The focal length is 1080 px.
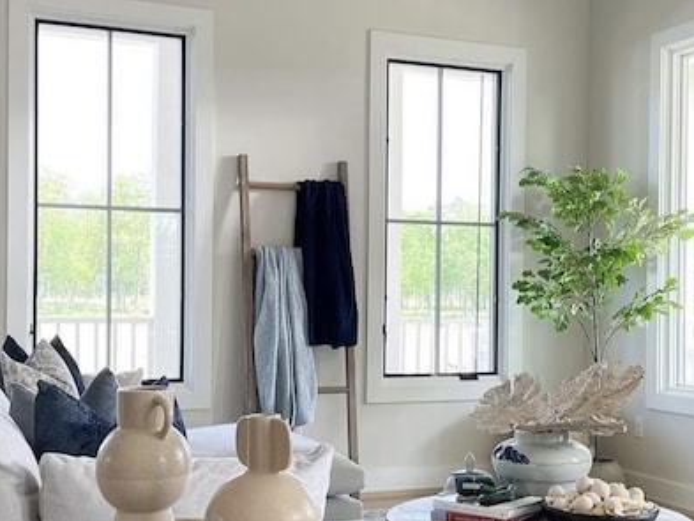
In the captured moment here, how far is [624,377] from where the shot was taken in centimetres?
324

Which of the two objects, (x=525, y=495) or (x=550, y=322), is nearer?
(x=525, y=495)

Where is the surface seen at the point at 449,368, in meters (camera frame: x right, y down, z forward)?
(0.58, 0.61, 6.03)

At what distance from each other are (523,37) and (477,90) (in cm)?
40

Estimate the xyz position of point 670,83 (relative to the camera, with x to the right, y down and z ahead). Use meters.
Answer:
(1.70, -0.93, 5.61)

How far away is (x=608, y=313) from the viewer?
6.05 metres

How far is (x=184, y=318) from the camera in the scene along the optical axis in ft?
18.0

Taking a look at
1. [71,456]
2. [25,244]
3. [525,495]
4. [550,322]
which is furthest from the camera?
[550,322]

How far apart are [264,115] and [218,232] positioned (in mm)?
643

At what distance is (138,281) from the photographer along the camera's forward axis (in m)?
5.47

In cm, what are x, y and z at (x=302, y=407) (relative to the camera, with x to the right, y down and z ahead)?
(-22, 73, 535)

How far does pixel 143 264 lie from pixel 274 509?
3956mm

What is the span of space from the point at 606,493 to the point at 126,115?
335 cm

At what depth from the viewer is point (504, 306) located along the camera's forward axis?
239 inches

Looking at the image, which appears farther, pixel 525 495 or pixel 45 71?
pixel 45 71

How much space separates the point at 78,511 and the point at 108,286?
3471mm

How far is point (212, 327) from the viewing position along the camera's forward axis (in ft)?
17.9

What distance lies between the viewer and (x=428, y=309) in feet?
19.6

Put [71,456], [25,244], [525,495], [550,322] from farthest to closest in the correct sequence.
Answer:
[550,322], [25,244], [525,495], [71,456]

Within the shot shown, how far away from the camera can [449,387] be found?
5.91 m

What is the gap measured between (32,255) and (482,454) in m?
2.60

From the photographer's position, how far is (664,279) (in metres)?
5.62

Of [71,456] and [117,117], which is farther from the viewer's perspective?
[117,117]
